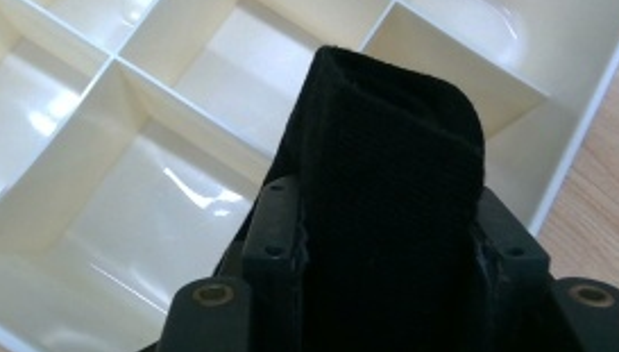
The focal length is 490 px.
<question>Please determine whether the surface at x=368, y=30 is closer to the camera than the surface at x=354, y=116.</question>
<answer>nope</answer>
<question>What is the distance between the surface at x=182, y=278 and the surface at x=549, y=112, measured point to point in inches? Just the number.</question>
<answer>5.1</answer>
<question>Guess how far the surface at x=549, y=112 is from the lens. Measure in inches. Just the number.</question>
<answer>5.6</answer>
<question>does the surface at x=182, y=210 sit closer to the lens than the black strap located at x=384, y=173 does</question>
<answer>nope</answer>
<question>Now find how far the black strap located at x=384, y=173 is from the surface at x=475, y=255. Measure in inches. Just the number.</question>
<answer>0.8</answer>
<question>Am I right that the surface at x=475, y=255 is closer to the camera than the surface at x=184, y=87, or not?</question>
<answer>yep</answer>
